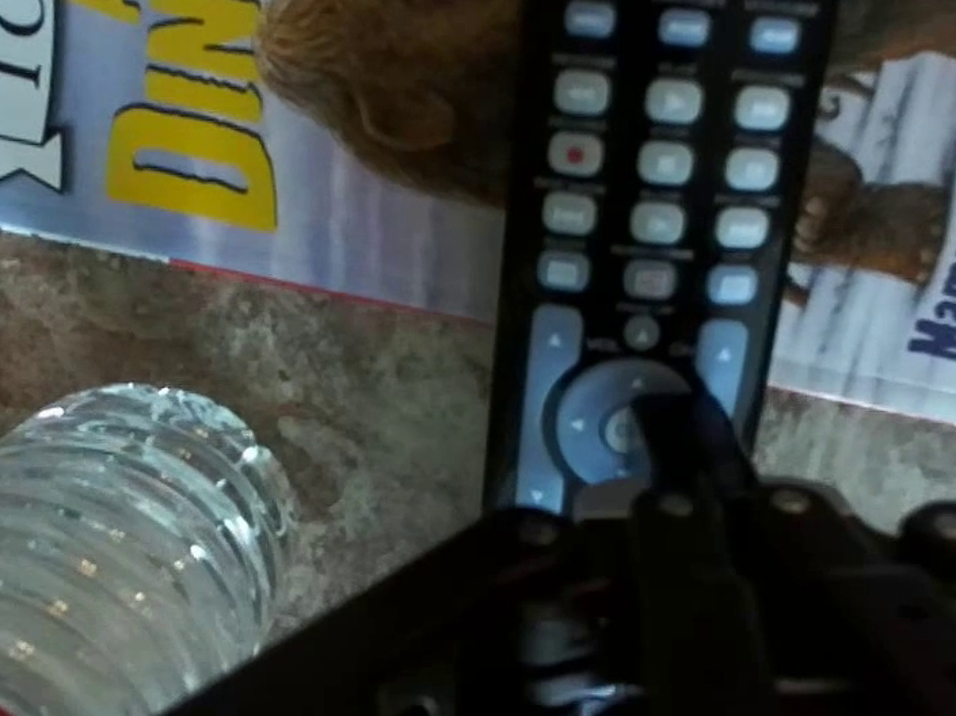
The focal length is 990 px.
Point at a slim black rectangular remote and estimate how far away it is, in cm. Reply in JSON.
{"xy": [661, 189], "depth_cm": 16.3}
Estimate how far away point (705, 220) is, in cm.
16.4
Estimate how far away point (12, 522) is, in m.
0.155
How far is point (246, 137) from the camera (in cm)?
19.1
